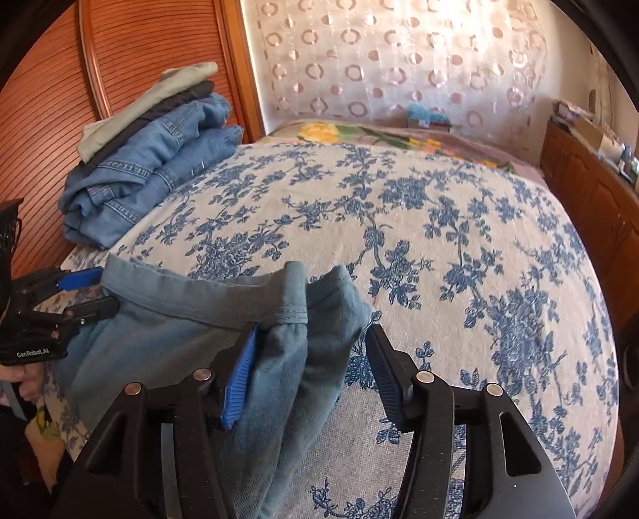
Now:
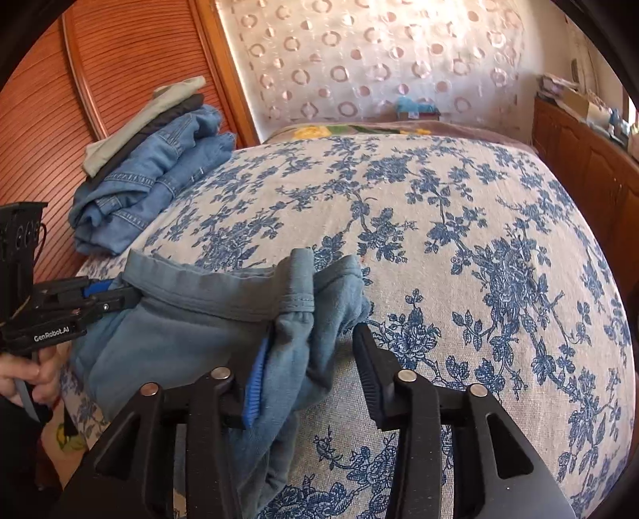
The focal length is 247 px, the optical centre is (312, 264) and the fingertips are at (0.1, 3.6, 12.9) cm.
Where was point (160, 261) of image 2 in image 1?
[142, 267]
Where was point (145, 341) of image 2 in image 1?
[128, 350]
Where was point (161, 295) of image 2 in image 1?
[143, 301]
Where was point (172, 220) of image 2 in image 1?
[166, 217]
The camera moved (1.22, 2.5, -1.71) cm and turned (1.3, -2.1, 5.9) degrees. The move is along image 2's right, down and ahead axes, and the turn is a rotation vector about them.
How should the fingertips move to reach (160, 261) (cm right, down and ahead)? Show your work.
Match in image 1: (142, 267)
Lens distortion: too large to triangulate
Estimated depth ≈ 16.8 cm
Right of the camera ≈ -12.0 cm
Down from the camera ≈ -0.2 cm
Offset = (right, down, depth) - fingertips = (-12.0, -0.2, 16.8) - (0.1, 3.6, 12.9) = (-12.1, -3.8, 3.9) cm
Is that point where the fingertips would close? no
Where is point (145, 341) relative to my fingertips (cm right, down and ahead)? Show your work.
Match in image 1: (128, 350)
Lens distortion: too large to triangulate
Estimated depth ≈ 14.1 cm
Right of the camera ≈ -12.0 cm
Down from the camera ≈ 5.6 cm
Offset = (right, down, depth) - fingertips = (-12.0, 5.6, 14.1) - (0.1, 3.6, 12.9) = (-12.1, 2.0, 1.2) cm
Is that point where the fingertips would close? no
